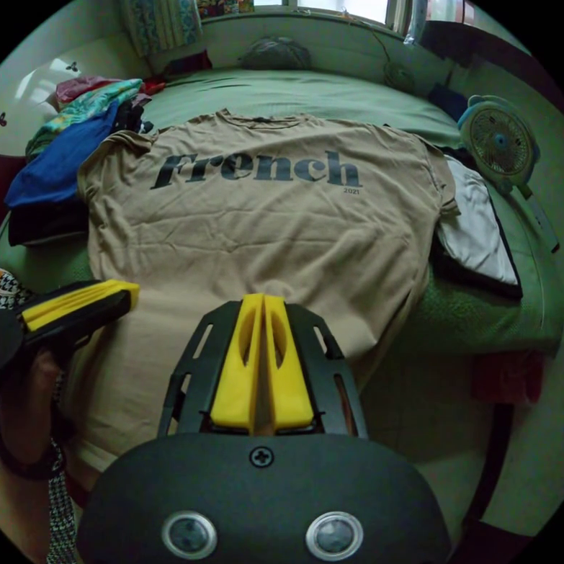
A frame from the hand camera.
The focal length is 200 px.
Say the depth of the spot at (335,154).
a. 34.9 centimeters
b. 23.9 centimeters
a
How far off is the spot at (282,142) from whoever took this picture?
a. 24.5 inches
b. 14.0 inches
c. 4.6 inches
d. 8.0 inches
b
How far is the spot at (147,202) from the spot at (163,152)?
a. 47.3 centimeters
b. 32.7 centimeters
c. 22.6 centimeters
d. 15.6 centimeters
d
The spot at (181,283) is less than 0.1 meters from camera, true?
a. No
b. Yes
a
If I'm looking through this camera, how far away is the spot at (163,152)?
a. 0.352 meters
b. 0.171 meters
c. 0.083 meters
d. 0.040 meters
a
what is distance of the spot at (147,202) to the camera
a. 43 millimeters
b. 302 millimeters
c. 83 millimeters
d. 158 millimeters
b
